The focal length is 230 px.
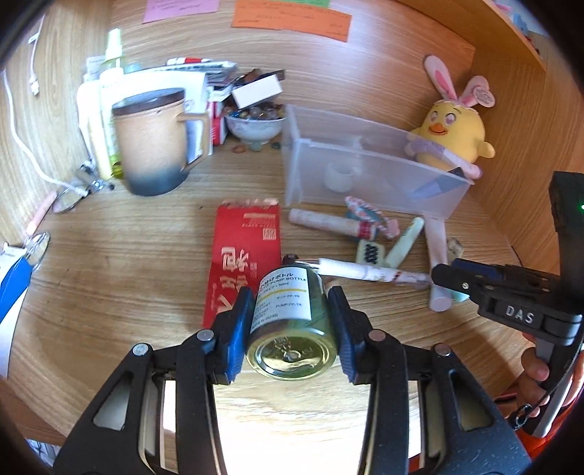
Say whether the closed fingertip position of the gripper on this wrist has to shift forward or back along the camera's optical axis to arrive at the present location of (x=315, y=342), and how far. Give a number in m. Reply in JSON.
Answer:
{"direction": "back", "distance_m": 0.047}

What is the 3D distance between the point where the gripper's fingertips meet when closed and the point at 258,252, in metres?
0.049

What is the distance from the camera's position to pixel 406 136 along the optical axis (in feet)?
1.114

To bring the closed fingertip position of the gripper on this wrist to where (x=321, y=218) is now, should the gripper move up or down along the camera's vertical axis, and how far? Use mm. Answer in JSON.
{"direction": "up", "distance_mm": 51}

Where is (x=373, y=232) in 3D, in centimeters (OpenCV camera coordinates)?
(7.5, -0.4, 19.5)

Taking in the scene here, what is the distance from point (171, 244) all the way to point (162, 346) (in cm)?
9.5

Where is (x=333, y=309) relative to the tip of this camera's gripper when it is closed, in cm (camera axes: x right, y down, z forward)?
(1.9, -0.1, -3.2)

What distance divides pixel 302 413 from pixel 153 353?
9.4 centimetres

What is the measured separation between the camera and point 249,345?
85mm

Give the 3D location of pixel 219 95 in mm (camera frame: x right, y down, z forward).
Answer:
(-103, -200, 262)

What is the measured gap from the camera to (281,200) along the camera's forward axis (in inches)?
9.90

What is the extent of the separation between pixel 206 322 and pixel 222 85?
0.289 meters

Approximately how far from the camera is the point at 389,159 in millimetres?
207

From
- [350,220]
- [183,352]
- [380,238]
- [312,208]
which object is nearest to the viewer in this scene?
[183,352]

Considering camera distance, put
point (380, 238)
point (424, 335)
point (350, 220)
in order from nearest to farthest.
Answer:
1. point (424, 335)
2. point (350, 220)
3. point (380, 238)

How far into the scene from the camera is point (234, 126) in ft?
1.022

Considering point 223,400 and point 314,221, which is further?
point 314,221

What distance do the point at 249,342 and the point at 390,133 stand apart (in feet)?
1.260

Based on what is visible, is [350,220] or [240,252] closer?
[240,252]

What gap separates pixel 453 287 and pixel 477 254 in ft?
0.526

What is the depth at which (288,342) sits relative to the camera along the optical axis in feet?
0.279

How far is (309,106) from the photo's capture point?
382mm

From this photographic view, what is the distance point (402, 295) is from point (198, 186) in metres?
0.251

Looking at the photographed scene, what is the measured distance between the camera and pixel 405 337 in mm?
149

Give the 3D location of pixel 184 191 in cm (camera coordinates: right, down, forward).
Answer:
(-12.7, -5.4, 24.1)

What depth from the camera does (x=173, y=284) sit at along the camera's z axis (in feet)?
0.511

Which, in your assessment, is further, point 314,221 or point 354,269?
point 314,221
